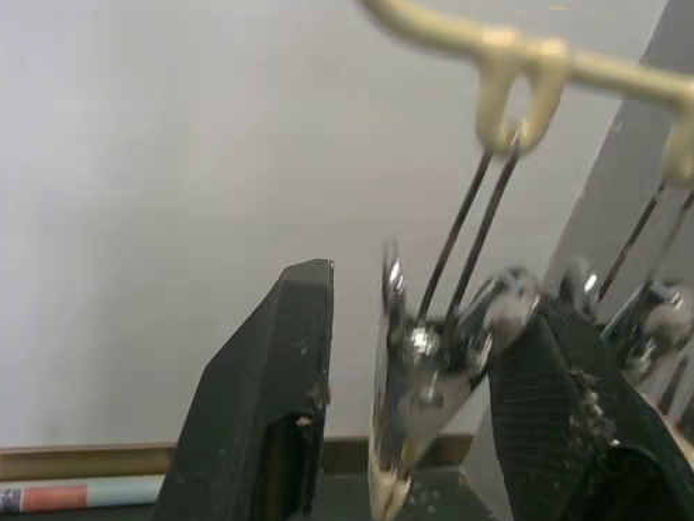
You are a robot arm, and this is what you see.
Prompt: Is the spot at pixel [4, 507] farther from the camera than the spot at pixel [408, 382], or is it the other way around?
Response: The spot at pixel [4, 507] is deeper.

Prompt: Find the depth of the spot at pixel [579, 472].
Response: Around 0.064 m.

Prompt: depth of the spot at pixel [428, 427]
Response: 0.104 m, roughly.

